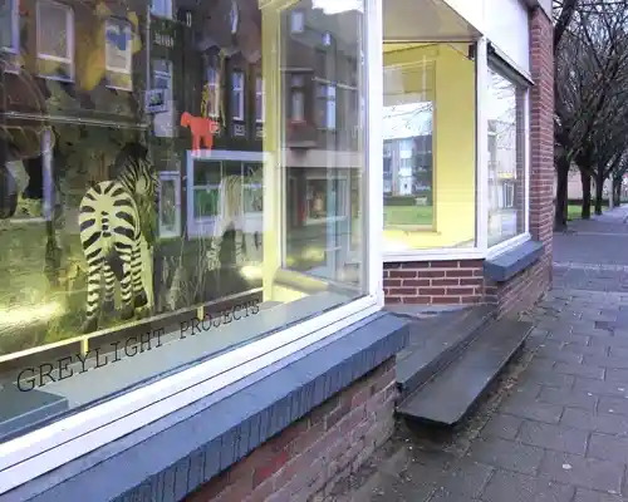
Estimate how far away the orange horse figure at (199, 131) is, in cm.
400.0
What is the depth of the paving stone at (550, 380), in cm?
471.5
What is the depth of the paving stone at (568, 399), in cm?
432.4
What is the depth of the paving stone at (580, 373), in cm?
496.9
